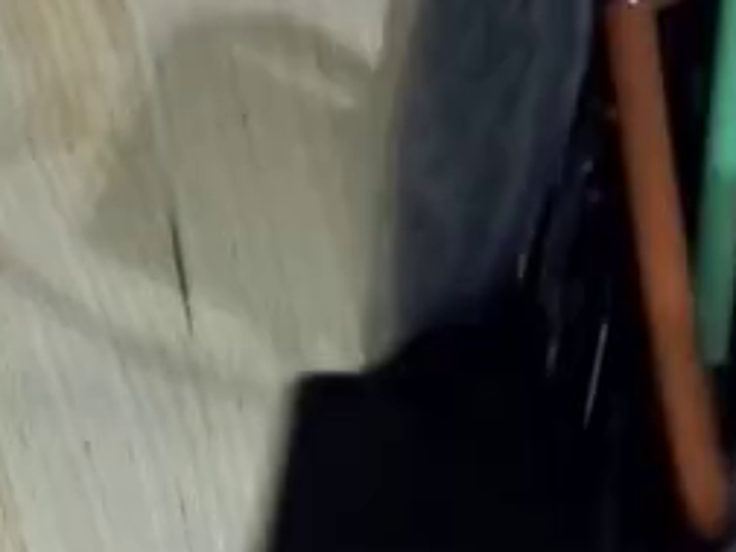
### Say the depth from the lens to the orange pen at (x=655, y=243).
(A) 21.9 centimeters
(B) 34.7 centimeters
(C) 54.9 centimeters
(A)

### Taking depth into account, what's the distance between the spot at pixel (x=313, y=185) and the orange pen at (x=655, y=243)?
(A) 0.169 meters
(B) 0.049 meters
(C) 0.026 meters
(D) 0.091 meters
(D)

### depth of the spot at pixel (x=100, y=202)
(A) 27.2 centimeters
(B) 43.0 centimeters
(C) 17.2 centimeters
(A)

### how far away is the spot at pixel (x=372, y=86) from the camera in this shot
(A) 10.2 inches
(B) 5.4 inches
(A)

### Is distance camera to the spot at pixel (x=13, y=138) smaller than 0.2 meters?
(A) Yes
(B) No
(B)

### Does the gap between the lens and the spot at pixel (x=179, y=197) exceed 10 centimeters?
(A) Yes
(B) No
(A)

